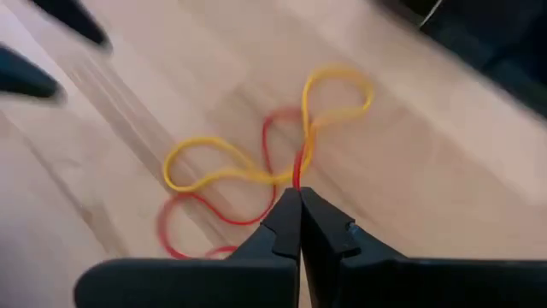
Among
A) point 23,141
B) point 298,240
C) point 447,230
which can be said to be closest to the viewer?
point 298,240

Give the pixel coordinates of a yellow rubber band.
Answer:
[231, 162]

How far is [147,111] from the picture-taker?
17.8cm

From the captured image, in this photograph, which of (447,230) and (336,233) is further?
(447,230)

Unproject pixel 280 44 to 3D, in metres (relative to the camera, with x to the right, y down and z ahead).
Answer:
(0.003, -0.075, 0.184)

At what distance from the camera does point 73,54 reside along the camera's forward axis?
0.634 feet

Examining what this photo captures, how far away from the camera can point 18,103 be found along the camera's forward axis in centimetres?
18.6

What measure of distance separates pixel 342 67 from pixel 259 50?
0.055 meters

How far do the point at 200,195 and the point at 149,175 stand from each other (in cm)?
3.5

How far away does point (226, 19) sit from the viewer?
19.2 cm

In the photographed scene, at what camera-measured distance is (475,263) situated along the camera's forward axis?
0.035 metres

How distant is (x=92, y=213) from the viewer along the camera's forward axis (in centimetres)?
16.3

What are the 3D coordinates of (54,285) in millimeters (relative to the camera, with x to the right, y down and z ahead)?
(-124, 72, 154)

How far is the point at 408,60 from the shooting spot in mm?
175

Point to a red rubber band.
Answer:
[214,215]

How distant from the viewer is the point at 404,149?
160 millimetres

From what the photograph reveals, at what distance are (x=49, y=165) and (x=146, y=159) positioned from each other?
0.064 metres

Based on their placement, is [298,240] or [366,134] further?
[366,134]

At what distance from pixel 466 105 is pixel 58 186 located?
0.830 ft
